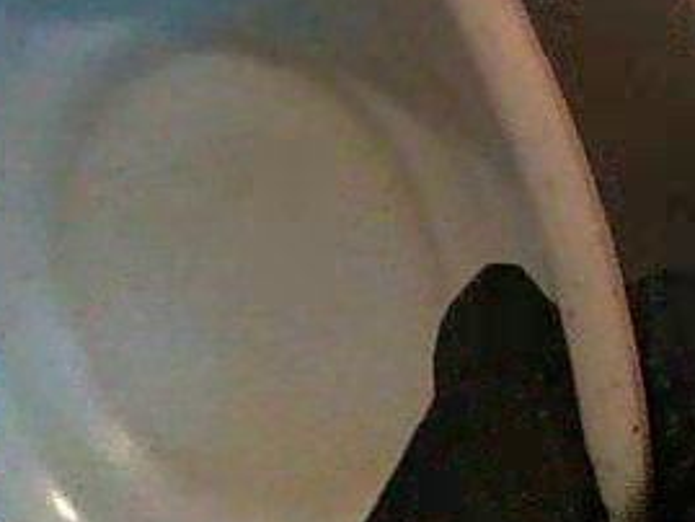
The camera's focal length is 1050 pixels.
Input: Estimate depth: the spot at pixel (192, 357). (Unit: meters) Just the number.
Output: 0.141
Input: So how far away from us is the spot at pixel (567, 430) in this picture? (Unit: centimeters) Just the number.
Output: 6.7
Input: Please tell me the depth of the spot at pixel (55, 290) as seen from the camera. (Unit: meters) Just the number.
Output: 0.151
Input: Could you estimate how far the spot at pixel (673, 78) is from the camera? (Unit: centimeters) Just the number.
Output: 29.0
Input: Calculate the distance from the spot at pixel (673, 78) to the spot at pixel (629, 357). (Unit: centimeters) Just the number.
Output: 24.2
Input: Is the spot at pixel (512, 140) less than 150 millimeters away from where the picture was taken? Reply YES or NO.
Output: YES
